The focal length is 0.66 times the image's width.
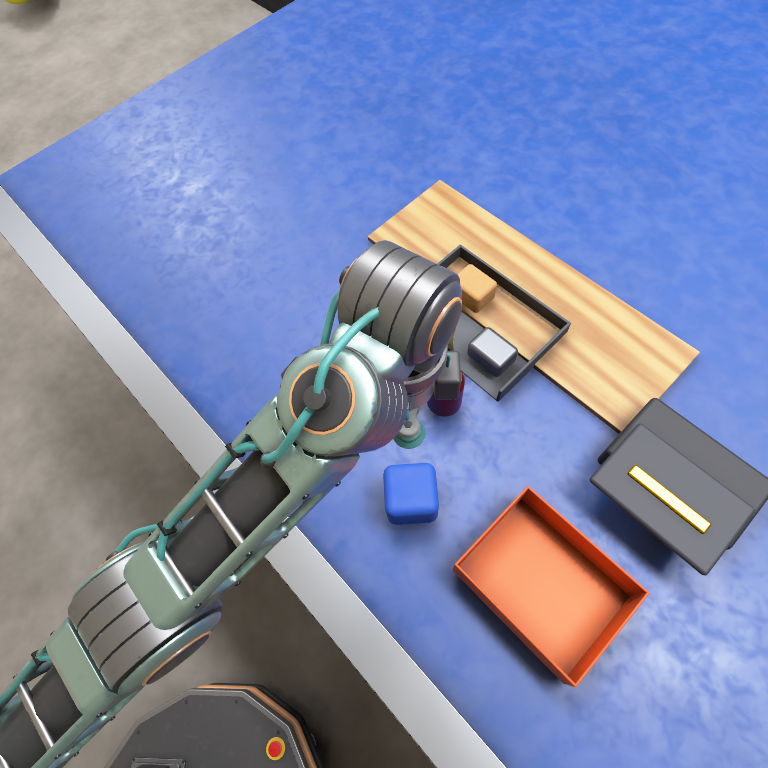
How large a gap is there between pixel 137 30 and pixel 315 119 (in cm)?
271.2

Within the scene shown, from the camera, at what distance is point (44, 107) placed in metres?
2.905

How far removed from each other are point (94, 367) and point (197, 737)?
4.743ft

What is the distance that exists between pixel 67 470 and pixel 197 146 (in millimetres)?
1311

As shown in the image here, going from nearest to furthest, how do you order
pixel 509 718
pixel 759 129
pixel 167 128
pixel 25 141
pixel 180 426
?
pixel 509 718 < pixel 180 426 < pixel 759 129 < pixel 167 128 < pixel 25 141

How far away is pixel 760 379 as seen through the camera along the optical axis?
940 mm

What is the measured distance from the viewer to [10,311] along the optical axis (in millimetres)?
2280

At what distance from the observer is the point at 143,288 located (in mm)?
1133

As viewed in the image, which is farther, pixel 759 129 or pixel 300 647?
pixel 300 647

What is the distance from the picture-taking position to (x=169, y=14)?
3230mm

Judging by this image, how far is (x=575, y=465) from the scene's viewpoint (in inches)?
35.22

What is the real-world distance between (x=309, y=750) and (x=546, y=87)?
1823 millimetres

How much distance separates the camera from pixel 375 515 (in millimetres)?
881

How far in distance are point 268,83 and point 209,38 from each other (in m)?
2.197

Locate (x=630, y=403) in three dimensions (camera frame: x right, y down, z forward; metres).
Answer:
(0.439, 0.035, 0.923)

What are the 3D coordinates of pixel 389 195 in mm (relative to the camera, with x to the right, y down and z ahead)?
(13, -438, 1203)

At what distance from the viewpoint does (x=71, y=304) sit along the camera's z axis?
3.617 ft

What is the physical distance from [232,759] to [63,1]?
14.342 ft

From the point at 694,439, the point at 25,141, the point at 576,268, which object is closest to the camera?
the point at 694,439

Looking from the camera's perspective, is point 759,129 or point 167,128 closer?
point 759,129

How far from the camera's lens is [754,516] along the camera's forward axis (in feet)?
2.571

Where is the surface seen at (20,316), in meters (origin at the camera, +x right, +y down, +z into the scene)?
(-1.587, -0.295, 2.264)

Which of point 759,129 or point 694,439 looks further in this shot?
point 759,129
